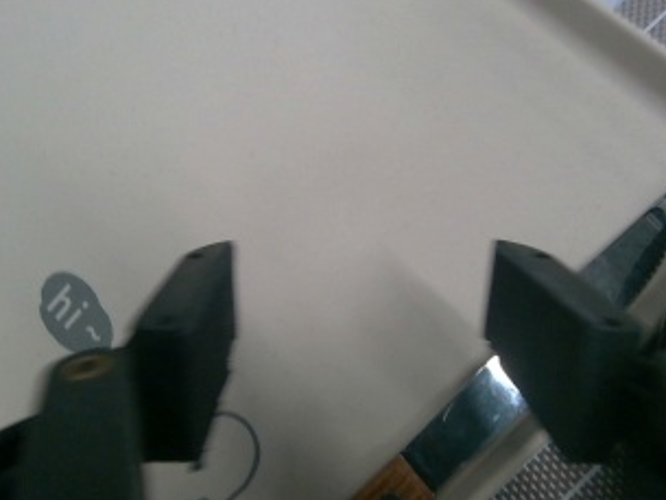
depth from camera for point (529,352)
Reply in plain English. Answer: Its depth is about 3.4 in.
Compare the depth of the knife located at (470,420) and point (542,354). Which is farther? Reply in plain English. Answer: The knife located at (470,420) is the more distant one.
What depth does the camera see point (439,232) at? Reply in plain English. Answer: Its depth is about 5.7 in.
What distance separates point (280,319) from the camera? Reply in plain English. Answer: The depth is 5.6 in.
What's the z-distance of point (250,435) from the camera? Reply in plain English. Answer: It's about 5.3 in away.
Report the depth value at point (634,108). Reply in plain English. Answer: 5.7 in from the camera.
